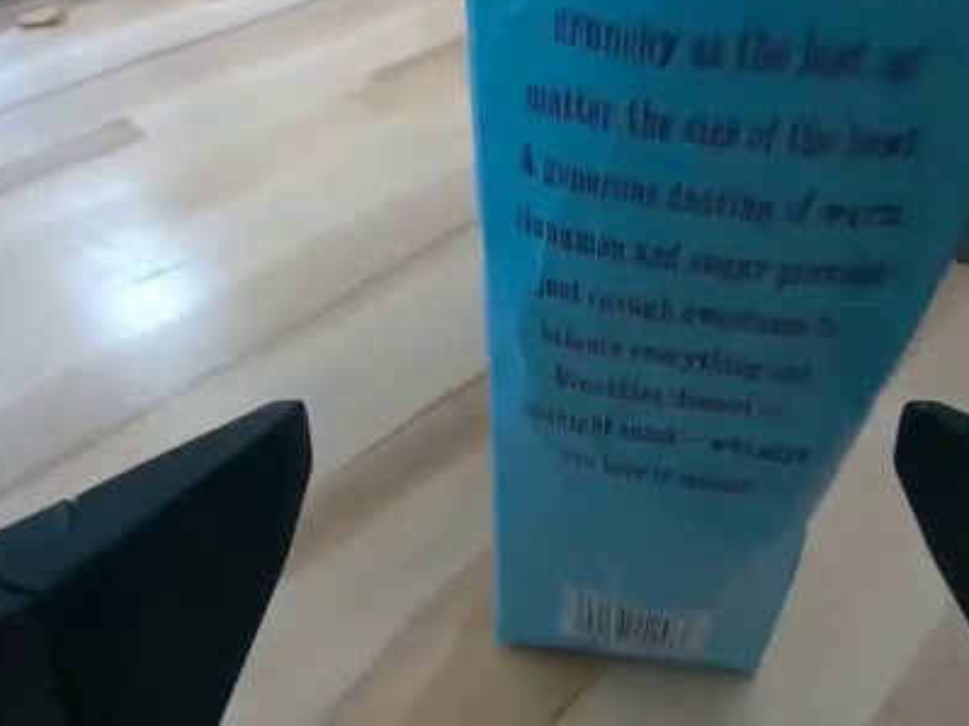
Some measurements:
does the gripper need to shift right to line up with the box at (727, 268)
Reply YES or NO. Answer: YES
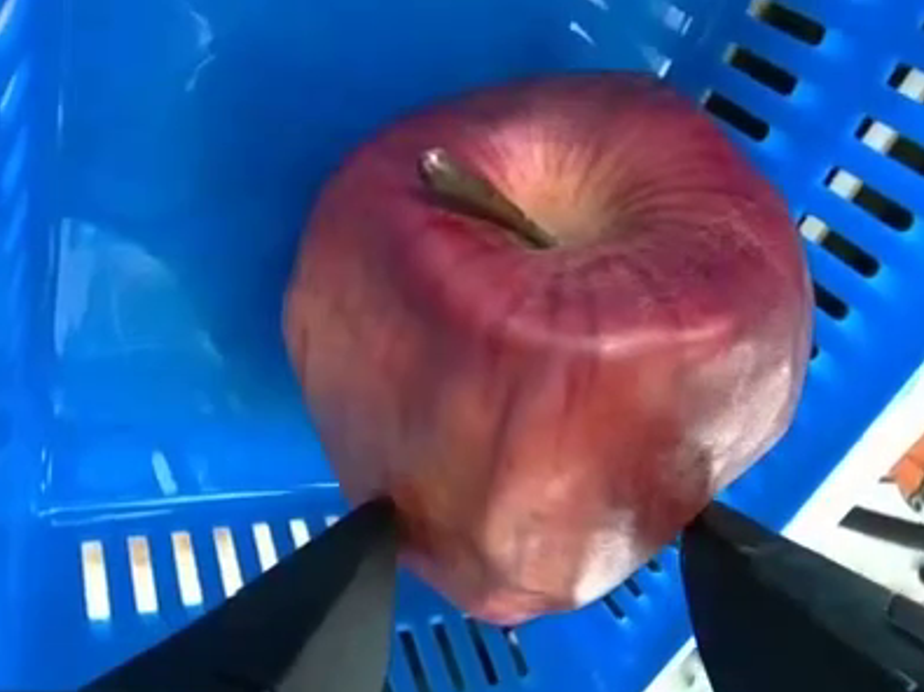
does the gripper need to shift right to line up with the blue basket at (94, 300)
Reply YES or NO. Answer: NO
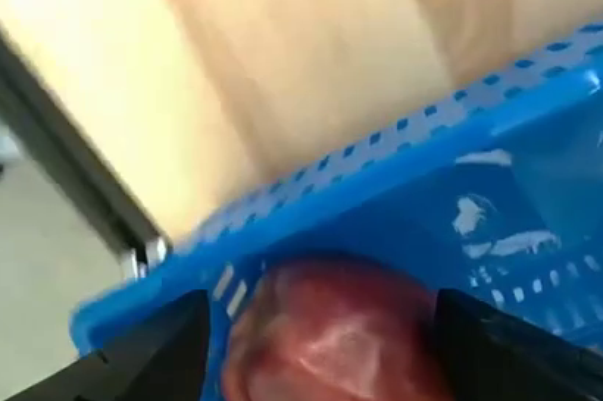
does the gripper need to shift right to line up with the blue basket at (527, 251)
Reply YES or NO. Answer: YES
